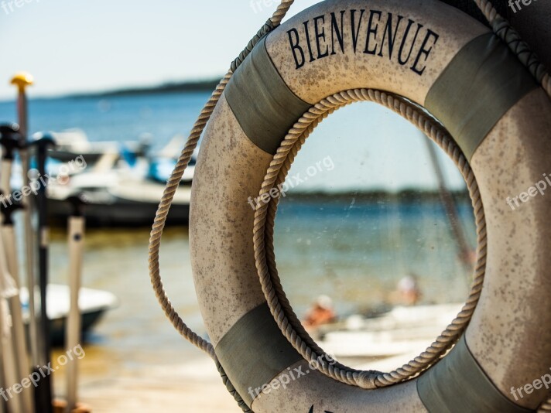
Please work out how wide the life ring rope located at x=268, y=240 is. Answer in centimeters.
Around 44.6 centimeters
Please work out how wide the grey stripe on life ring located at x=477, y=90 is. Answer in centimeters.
Around 10.0 centimeters
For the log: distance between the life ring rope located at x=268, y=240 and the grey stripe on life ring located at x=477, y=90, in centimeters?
Around 45.8 centimeters
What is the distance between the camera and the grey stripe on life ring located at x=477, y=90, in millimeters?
Around 1479 millimeters
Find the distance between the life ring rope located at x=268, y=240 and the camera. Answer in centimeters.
Around 175.8 centimeters
